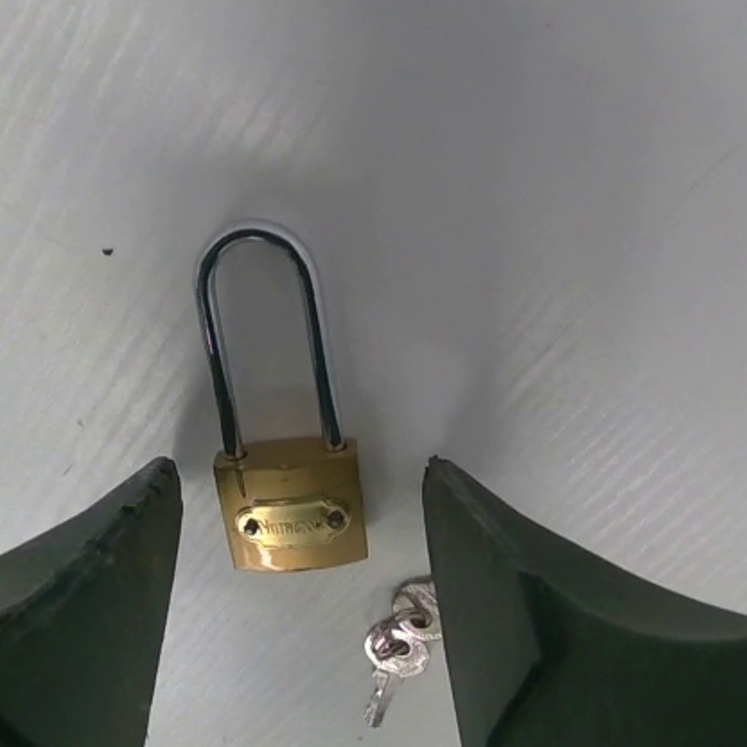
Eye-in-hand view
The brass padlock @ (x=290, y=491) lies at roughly fourteen centimetres from the camera.
